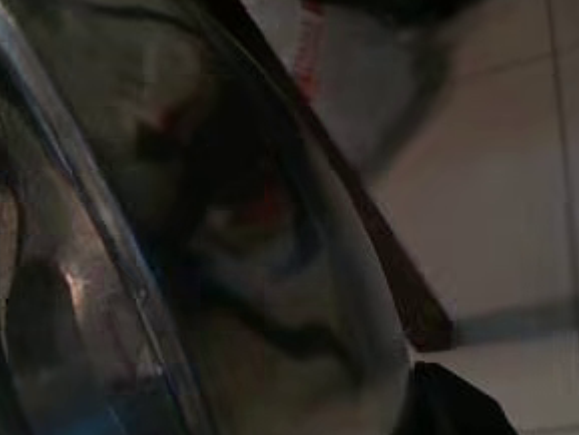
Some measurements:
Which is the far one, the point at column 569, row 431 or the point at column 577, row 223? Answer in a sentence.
Between the point at column 569, row 431 and the point at column 577, row 223, the more distant from the lens is the point at column 577, row 223.
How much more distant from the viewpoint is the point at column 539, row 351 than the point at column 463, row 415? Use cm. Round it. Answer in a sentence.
The depth offset of the point at column 539, row 351 relative to the point at column 463, row 415 is 79cm.
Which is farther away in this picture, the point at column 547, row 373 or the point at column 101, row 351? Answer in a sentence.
Given the point at column 547, row 373 and the point at column 101, row 351, the farther one from the lens is the point at column 547, row 373.
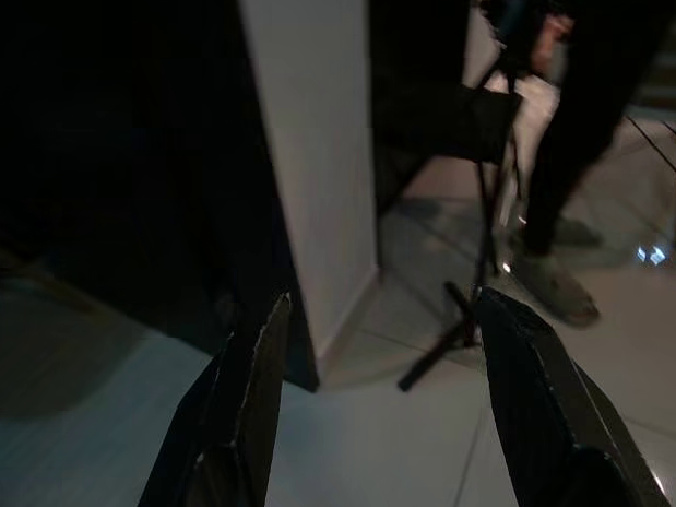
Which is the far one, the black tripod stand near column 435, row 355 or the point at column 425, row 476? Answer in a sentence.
Between the black tripod stand near column 435, row 355 and the point at column 425, row 476, the more distant from the lens is the black tripod stand near column 435, row 355.
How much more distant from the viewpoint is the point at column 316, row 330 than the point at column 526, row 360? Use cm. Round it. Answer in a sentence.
The depth offset of the point at column 316, row 330 relative to the point at column 526, row 360 is 83cm.
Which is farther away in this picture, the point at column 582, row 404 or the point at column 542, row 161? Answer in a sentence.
Given the point at column 582, row 404 and the point at column 542, row 161, the farther one from the lens is the point at column 542, row 161.
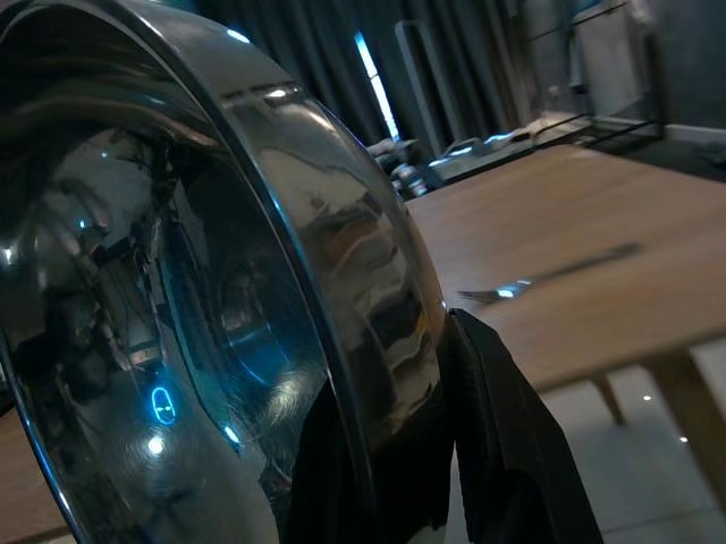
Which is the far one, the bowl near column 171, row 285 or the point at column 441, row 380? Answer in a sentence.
Between the bowl near column 171, row 285 and the point at column 441, row 380, the more distant from the lens is the bowl near column 171, row 285.
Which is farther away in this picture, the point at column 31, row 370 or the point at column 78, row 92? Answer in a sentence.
Given the point at column 31, row 370 and the point at column 78, row 92, the farther one from the lens is the point at column 31, row 370.
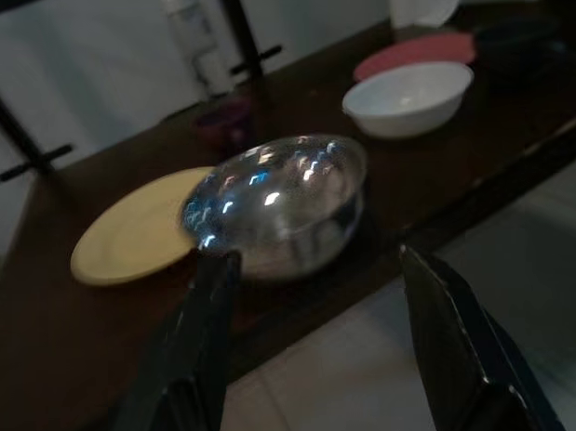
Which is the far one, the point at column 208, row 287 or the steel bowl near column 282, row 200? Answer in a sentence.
Between the point at column 208, row 287 and the steel bowl near column 282, row 200, the more distant from the lens is the steel bowl near column 282, row 200.
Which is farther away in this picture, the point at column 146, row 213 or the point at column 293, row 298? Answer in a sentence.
Given the point at column 146, row 213 and the point at column 293, row 298, the farther one from the lens is the point at column 146, row 213.
